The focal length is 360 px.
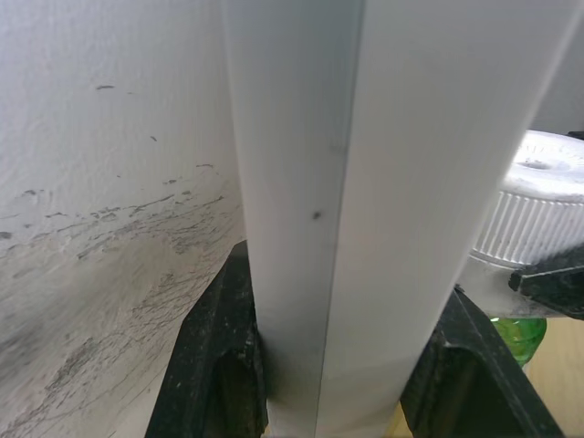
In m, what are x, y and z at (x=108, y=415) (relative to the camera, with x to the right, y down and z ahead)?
(-0.074, 0.080, 0.145)

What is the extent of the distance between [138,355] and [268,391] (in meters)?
0.09

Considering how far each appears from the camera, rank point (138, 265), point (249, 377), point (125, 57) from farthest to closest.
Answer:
point (138, 265)
point (125, 57)
point (249, 377)

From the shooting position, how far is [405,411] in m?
0.07

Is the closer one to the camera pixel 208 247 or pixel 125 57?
pixel 125 57

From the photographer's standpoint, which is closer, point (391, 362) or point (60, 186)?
point (391, 362)

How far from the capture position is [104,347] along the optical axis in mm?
119

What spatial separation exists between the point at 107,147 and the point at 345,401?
78mm

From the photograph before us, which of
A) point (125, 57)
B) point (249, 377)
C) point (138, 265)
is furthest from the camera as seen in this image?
point (138, 265)

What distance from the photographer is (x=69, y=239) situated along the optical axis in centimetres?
9.0

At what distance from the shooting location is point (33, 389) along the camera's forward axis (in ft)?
0.34

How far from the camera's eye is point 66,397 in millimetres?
118

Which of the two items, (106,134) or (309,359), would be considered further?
(106,134)

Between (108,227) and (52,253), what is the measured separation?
0.58 inches

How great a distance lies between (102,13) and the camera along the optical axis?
73 mm

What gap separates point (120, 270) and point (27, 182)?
41 mm

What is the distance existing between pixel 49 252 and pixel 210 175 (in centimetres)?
5.4

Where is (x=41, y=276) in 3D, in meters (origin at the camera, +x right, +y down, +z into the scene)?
(-0.061, 0.014, 0.087)

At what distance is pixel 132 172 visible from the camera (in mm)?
97

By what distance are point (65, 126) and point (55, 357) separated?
6.9 centimetres

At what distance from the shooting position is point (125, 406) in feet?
0.49

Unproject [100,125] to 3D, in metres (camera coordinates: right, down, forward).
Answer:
(-0.044, -0.022, 0.084)

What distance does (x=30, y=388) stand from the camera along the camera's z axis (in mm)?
104
